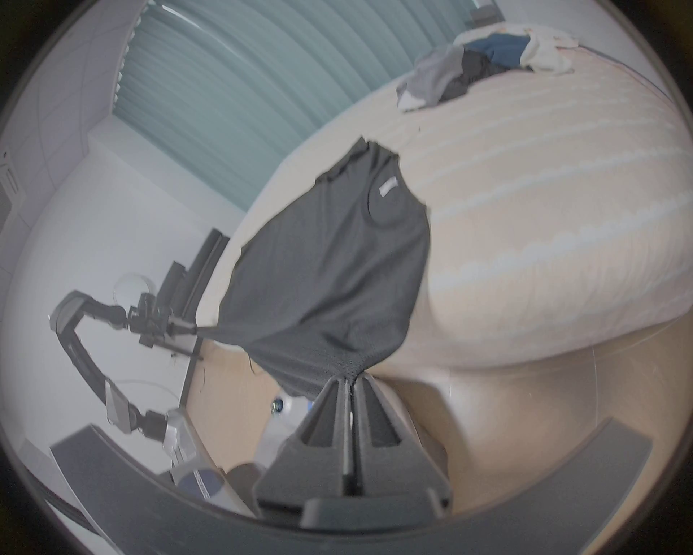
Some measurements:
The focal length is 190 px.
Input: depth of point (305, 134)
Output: 149.6 centimetres
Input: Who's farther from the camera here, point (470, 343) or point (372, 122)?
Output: point (372, 122)
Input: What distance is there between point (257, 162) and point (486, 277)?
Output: 239.3 centimetres
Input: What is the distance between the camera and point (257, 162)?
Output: 180.0 centimetres
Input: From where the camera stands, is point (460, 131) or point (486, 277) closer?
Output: point (486, 277)
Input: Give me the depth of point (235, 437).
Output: 84.7 centimetres
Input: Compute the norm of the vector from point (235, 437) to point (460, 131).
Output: 164.6 centimetres
